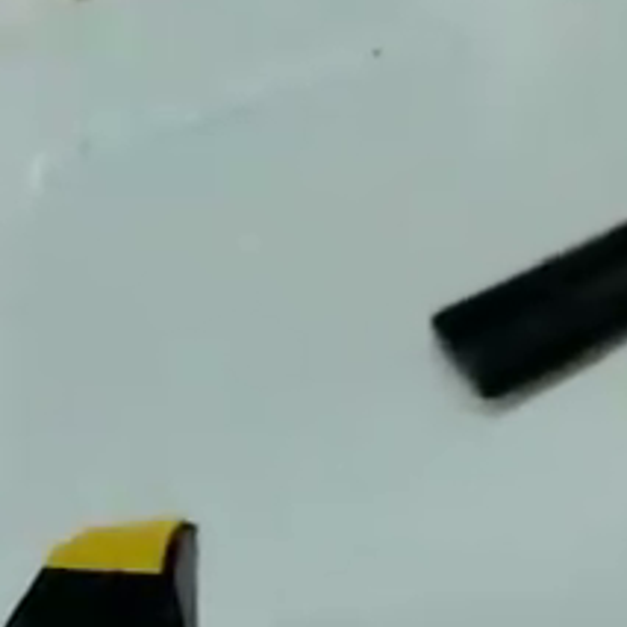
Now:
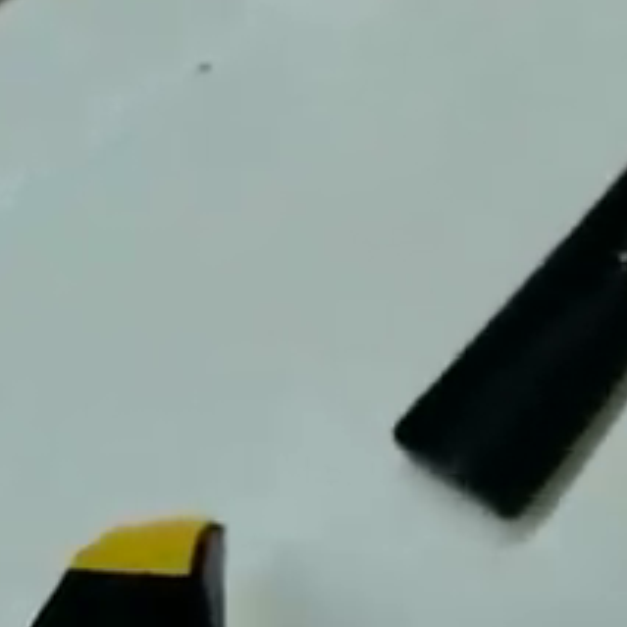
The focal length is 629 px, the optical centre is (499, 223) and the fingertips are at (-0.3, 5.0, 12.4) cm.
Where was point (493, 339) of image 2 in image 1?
[543, 275]
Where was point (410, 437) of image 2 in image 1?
[445, 325]
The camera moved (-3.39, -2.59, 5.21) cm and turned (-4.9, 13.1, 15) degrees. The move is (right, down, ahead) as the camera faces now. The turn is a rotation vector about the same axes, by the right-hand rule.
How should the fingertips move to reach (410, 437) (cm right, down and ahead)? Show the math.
Same point in image 1: (445, 325)
Lens distortion: small
Without the rotation = (445, 325) rotated by (4.9, -13.1, -15) degrees = (320, 304)
Disparity in y = 304 − 437 = -133 px
Pixels from centre = 304 − 223 = 81 px
Depth = (focal length × move down − pixels from centre × move ahead) / disparity = (629 × (-2.59) − 81 × 5.21) / (-133) = (-1629.11 − 422.01) / (-133) = -2051.12 / (-133) = 15.4 cm
Right of the camera ≈ -2.3 cm
Down from the camera ≈ 5.5 cm
From the fingertips = (right, down, depth) − fingertips = (-2.3, 5.5, 15.4) − (-0.3, 5.0, 12.4) = (-2.0, 0.5, 3.0) cm
Between the fingers? no
